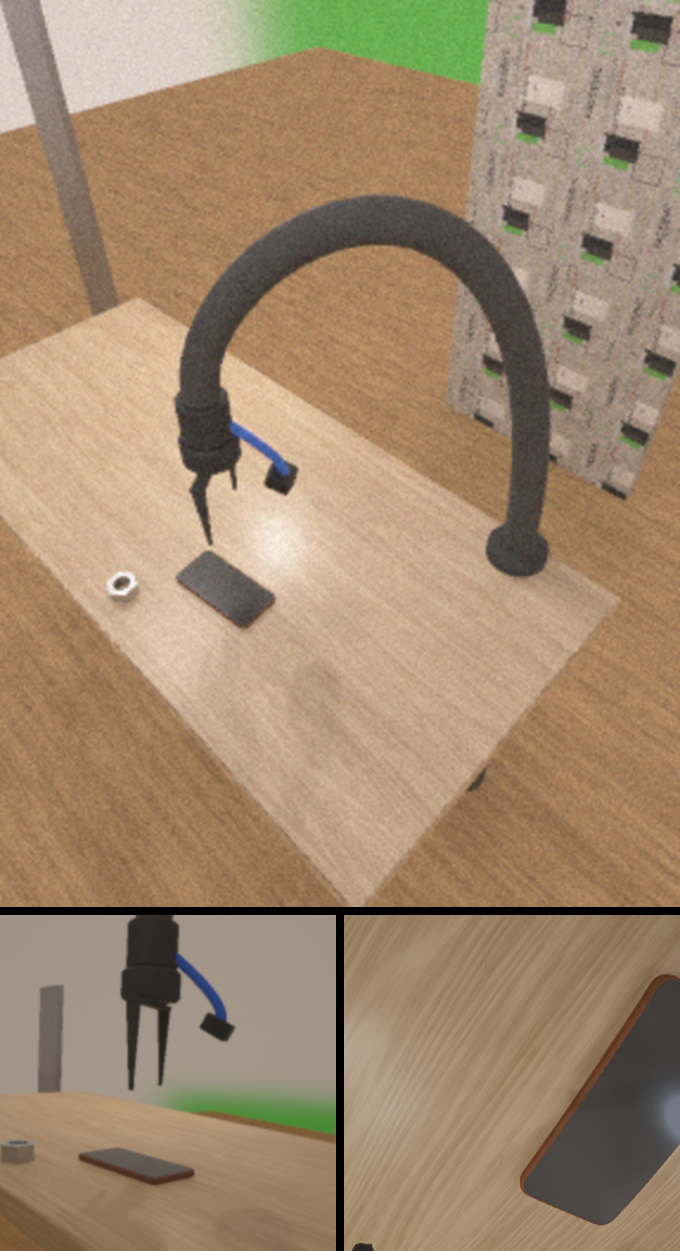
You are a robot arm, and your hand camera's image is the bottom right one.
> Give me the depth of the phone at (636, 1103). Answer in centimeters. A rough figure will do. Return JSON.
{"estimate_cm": 16}
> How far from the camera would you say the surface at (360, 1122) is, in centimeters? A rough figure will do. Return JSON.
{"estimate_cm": 17}
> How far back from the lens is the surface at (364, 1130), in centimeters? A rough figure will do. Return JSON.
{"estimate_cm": 18}
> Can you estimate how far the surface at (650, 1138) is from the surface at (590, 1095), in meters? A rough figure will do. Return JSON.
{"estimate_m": 0.05}
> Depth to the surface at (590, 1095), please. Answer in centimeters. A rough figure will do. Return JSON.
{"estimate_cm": 16}
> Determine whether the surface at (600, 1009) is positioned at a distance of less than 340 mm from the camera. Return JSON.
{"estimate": true}
